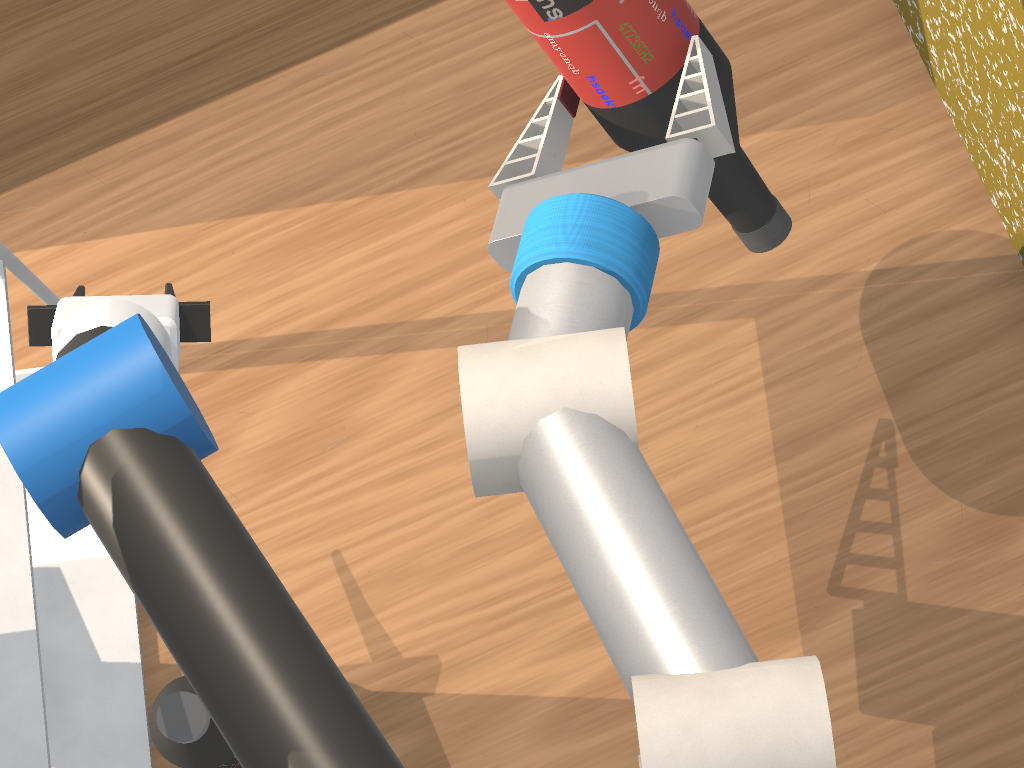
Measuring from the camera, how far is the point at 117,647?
5.682 feet

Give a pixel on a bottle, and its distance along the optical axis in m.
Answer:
(643, 86), 1.372 m

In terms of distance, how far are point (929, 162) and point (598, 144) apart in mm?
222

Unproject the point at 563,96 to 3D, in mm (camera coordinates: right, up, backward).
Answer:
(27, 153, -1408)

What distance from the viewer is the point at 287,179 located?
5.872ft

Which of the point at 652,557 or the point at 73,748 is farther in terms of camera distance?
the point at 73,748

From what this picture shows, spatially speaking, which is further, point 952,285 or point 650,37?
point 952,285

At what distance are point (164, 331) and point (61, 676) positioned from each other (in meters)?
0.44

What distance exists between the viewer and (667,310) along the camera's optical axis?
5.776ft

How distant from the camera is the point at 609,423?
122.6 cm

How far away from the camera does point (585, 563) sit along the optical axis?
118.1 centimetres

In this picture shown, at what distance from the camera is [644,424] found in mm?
1747

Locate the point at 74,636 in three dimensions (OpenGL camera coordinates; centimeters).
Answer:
(-28.7, -16.6, -173.5)

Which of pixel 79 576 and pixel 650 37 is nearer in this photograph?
pixel 650 37

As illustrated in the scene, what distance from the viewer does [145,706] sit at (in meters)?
1.73

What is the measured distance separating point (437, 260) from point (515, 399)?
1.822ft

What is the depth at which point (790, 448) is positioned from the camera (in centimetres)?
174.0
